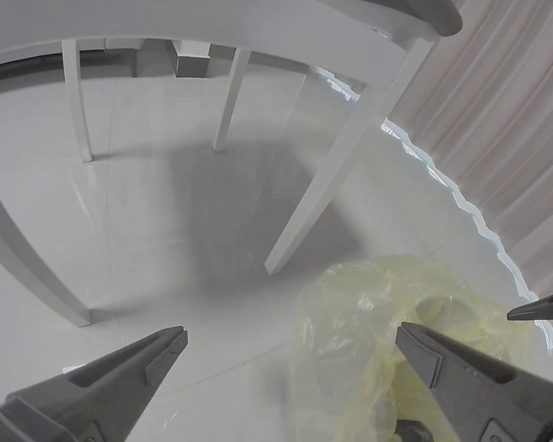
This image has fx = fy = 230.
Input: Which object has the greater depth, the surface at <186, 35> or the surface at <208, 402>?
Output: the surface at <208, 402>
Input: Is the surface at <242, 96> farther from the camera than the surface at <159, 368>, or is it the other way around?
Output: the surface at <242, 96>
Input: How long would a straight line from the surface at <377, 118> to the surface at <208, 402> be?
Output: around 410 mm
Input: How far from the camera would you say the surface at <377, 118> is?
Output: around 201 mm
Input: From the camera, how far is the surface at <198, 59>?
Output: around 806 mm
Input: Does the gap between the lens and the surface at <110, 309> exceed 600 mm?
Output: no
